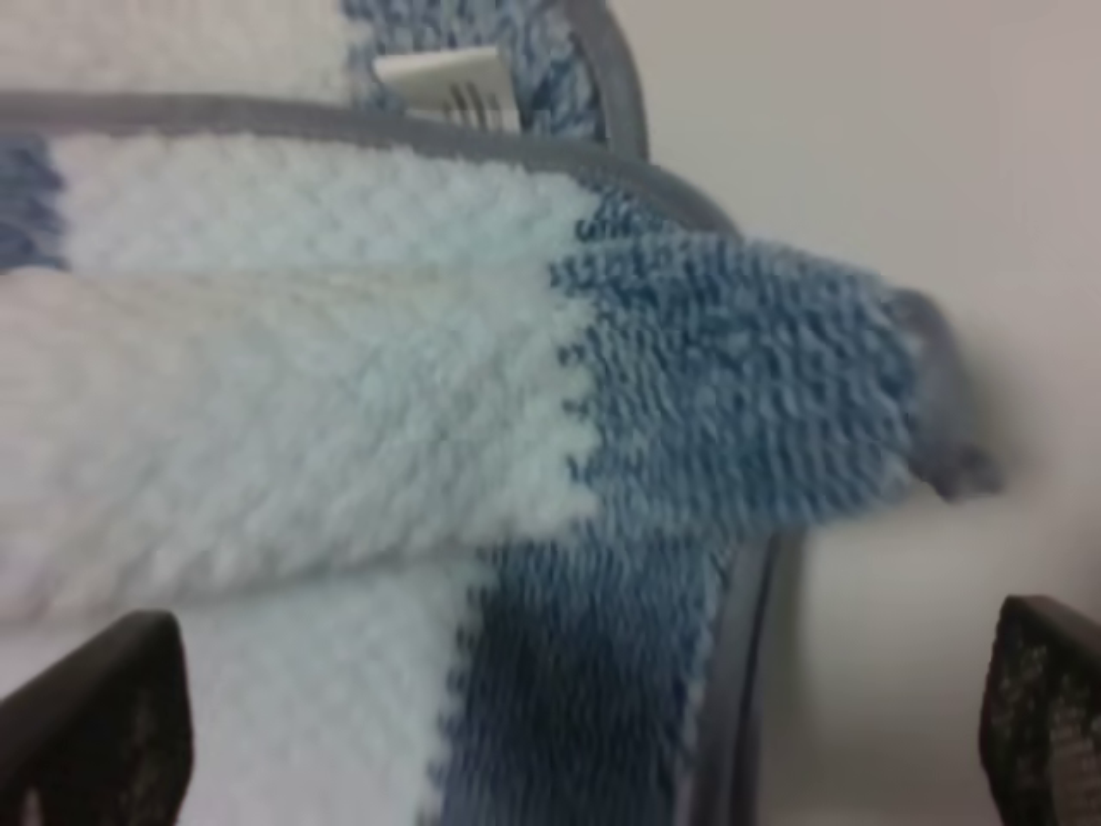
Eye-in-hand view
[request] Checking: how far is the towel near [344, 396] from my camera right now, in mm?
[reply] It's roughly 140mm from the lens.
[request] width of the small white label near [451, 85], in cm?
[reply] Just about 1.2cm.
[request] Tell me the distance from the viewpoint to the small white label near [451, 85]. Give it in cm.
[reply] Around 18.0cm.
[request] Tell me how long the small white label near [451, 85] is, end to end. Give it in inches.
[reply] It comes to about 0.8in.
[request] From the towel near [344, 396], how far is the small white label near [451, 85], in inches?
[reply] Close to 2.7in.
